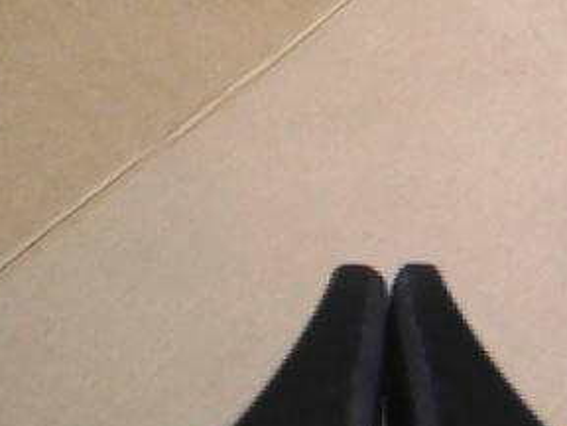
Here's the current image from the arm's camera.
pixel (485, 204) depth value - 419 millimeters
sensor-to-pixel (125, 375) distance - 383 millimeters
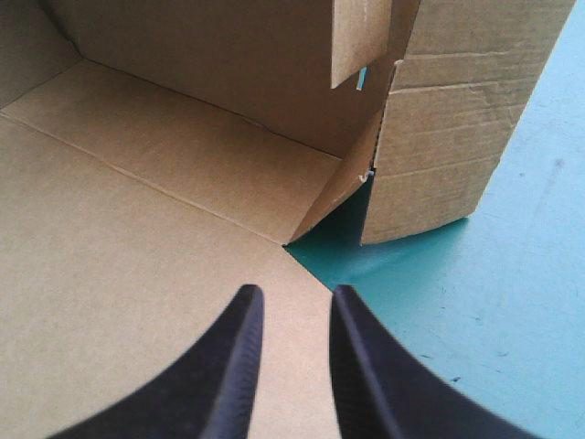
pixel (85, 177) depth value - 340 millimeters
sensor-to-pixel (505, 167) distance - 362 millimeters
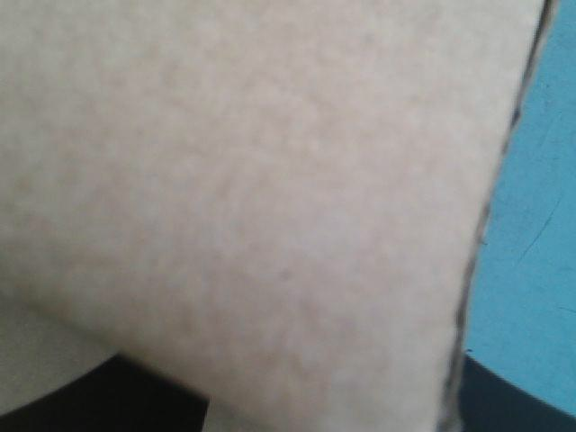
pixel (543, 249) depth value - 236 millimeters
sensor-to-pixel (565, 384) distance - 219 millimeters
